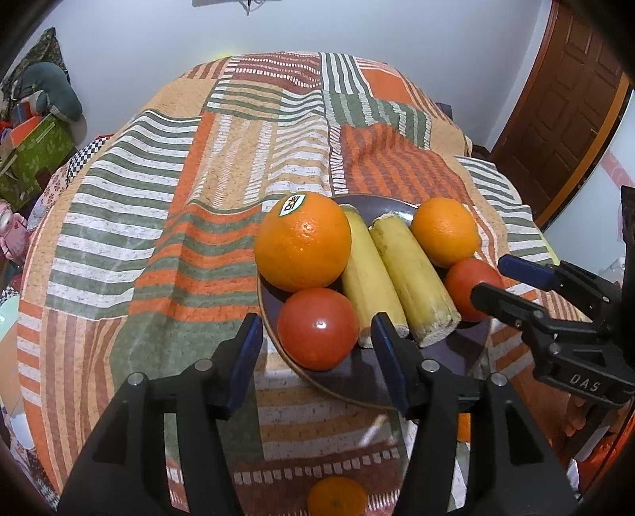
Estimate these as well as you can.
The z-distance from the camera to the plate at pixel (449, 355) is 0.150 meters.
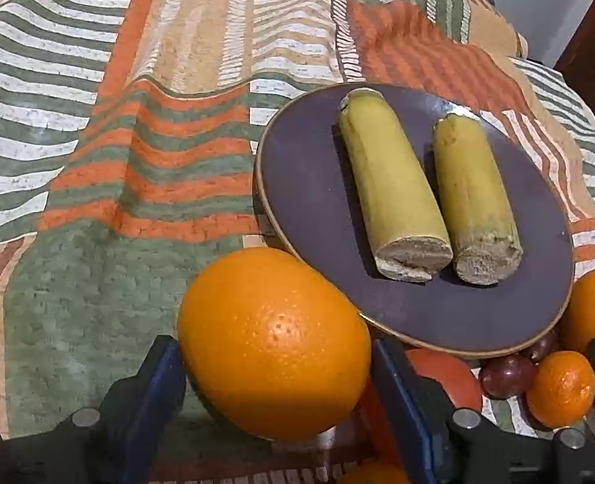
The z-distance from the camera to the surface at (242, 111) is 0.211 meters.
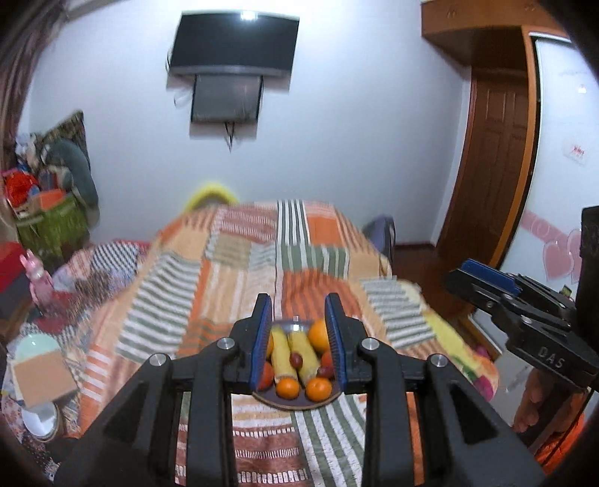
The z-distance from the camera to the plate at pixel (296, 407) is 0.258 meters.
